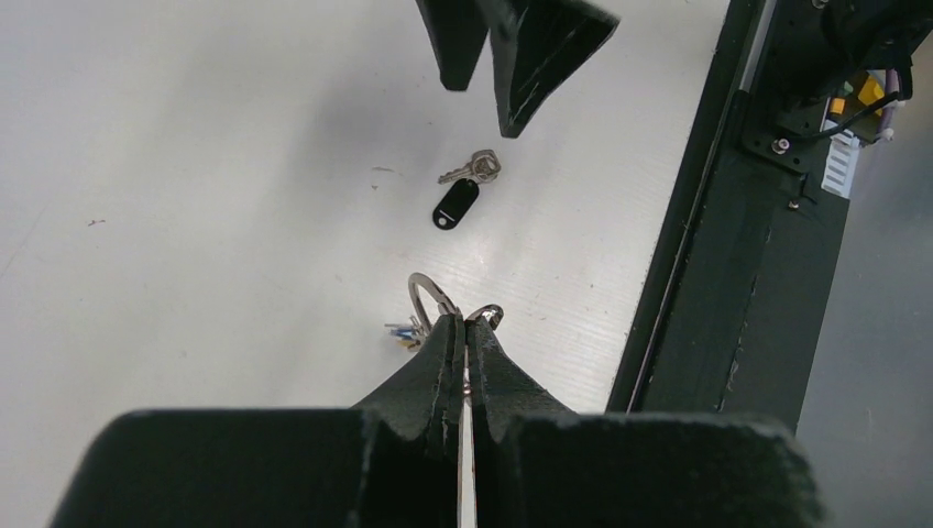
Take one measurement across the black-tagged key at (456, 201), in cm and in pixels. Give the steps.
Actual size ≈ 4.6 cm
Opposite edges: (439, 226), (471, 181)
Size in the image = √((471 − 439)² + (226 − 181)²) = 55 px
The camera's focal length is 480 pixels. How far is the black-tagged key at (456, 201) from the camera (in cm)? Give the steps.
Distance from the camera = focal length × actual size ÷ size in the image = 480 × 4.6 ÷ 55 = 40.1 cm
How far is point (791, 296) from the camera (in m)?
0.40
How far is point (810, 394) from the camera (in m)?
0.39
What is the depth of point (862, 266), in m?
0.42
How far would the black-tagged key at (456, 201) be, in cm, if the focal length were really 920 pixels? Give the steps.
Distance from the camera = focal length × actual size ÷ size in the image = 920 × 4.6 ÷ 55 = 76.9 cm
